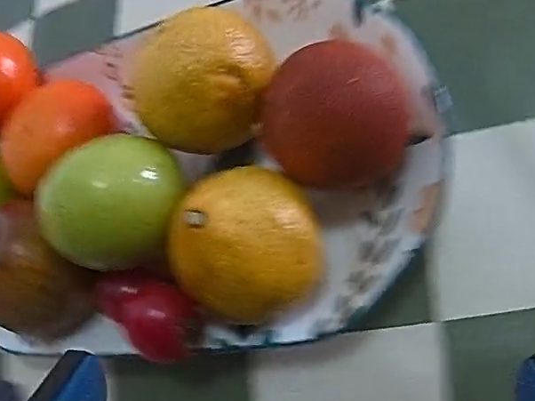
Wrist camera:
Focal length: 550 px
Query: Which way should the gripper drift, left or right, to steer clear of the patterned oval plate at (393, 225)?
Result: left
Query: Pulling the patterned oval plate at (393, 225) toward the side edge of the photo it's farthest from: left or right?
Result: left
